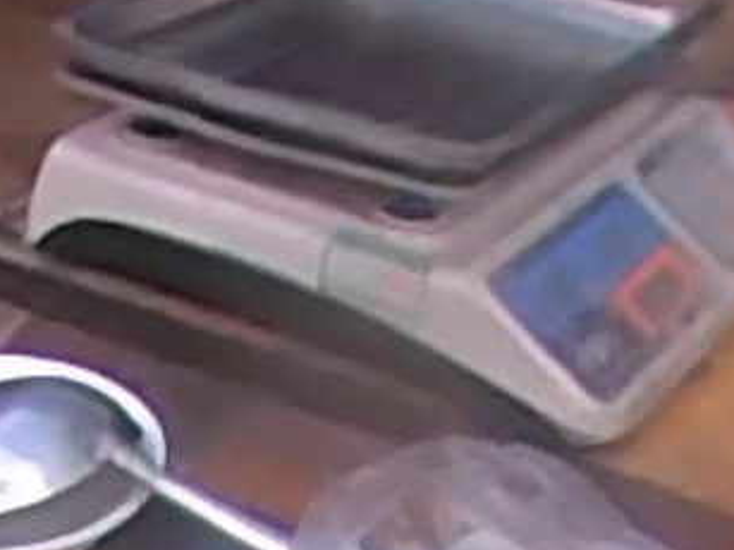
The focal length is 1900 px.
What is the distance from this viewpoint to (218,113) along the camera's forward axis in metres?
0.906

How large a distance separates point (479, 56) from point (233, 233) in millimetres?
224

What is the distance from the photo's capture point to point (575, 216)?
3.192 feet

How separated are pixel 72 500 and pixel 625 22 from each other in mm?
494

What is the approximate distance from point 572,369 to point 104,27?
29.6 cm

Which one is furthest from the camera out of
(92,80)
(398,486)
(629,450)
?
(92,80)

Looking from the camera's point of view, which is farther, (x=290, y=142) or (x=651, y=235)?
(x=651, y=235)

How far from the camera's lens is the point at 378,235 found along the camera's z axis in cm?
90.1

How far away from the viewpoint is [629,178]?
1030 millimetres

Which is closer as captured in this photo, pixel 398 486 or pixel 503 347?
pixel 398 486

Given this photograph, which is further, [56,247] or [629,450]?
[56,247]

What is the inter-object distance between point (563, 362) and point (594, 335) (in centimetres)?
3.5

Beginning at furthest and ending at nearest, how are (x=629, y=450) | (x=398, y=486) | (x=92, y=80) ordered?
(x=92, y=80), (x=629, y=450), (x=398, y=486)

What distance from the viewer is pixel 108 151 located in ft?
3.109

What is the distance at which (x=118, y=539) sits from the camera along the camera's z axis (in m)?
0.827

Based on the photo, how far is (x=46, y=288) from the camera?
0.983m

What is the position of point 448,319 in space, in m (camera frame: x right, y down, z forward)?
(0.037, 0.021, 0.888)

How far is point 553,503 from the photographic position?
777 millimetres

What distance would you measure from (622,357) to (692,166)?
0.195 metres

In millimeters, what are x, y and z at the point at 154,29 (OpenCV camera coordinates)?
(-113, -131, 1010)

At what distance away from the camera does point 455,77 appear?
105.0 centimetres

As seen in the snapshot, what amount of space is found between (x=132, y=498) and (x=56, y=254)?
0.646ft

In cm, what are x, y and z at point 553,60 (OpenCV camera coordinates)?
(10.4, -12.0, 109.1)
